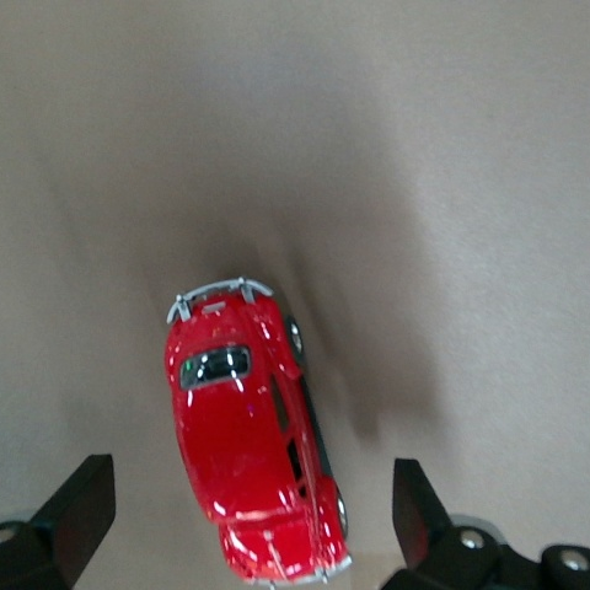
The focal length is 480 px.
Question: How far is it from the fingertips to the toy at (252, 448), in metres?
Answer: 0.02 m

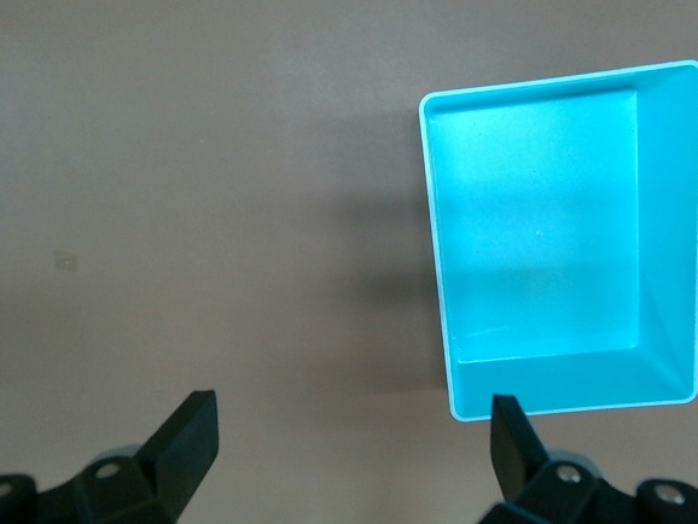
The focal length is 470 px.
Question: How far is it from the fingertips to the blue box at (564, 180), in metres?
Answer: 0.41 m

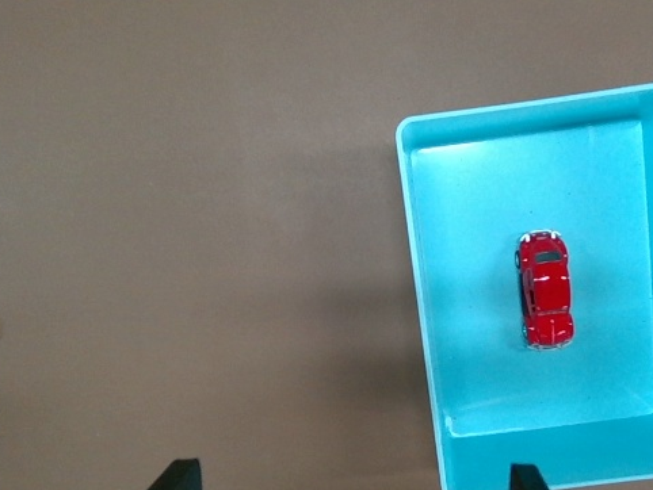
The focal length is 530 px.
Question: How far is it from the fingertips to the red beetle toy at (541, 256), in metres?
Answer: 0.36 m

